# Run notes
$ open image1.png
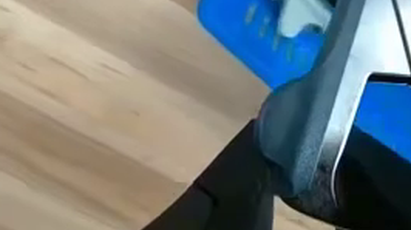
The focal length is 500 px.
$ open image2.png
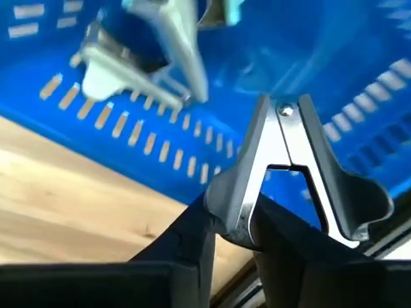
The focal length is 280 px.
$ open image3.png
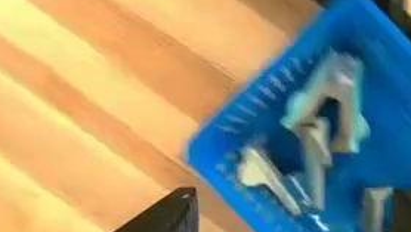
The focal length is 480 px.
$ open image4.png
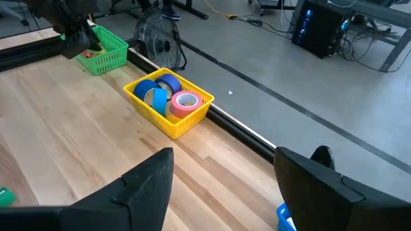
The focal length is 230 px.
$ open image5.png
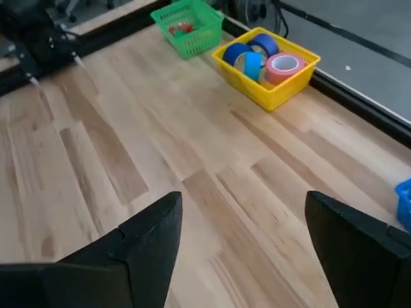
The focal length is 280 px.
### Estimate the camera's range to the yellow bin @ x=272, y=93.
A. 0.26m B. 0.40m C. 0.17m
B

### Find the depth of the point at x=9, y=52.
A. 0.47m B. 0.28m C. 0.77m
C

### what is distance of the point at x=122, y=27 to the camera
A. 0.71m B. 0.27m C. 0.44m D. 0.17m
A

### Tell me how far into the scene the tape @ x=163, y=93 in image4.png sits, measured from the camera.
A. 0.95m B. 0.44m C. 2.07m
B

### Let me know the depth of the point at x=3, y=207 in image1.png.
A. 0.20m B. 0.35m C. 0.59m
B

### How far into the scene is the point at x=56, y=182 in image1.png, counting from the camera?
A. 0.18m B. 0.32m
B

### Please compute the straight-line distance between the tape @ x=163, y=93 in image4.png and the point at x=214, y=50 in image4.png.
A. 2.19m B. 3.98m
A

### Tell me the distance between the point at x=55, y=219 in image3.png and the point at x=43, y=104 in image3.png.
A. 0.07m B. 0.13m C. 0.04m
A

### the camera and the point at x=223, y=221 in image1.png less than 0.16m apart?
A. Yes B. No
A

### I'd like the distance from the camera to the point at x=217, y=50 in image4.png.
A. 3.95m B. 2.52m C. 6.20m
B

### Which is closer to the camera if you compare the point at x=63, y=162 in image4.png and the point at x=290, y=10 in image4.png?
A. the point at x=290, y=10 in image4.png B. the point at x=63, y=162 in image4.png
B

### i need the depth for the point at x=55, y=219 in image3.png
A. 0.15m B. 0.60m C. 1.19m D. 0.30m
D

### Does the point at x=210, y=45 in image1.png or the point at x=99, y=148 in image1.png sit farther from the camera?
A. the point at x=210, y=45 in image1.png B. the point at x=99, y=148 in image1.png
B

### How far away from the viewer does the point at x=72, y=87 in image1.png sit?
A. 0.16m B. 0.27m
B

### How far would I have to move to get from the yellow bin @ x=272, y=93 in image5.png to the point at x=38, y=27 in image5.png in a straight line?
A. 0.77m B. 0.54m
B

